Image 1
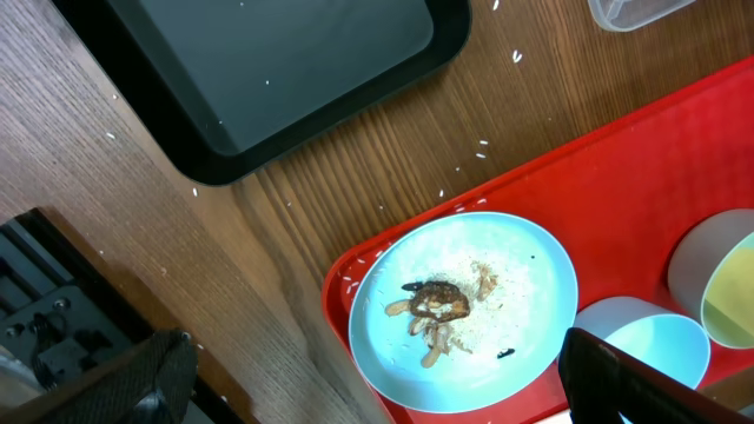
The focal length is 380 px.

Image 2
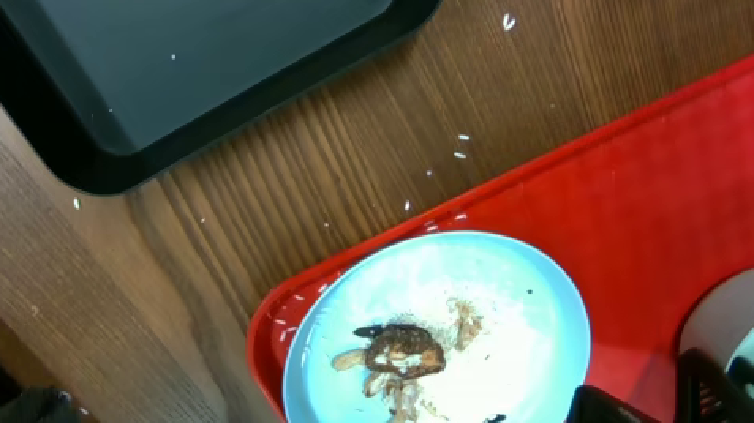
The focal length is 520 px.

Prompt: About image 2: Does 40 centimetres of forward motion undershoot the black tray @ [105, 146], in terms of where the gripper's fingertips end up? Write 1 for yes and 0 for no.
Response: 0

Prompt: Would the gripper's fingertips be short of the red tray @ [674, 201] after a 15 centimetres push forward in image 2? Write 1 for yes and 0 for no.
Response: 1

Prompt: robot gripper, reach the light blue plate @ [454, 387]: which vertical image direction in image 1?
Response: Down

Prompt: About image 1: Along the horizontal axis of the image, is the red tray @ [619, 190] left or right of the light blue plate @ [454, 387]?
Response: Right

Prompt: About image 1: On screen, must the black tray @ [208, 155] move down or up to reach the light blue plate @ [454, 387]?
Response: Down

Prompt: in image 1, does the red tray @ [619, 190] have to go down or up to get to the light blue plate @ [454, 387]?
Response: Down

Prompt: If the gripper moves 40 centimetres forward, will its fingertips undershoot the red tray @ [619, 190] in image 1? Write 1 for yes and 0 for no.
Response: 0

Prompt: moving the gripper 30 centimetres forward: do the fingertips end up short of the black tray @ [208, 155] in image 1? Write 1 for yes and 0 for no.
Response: 0

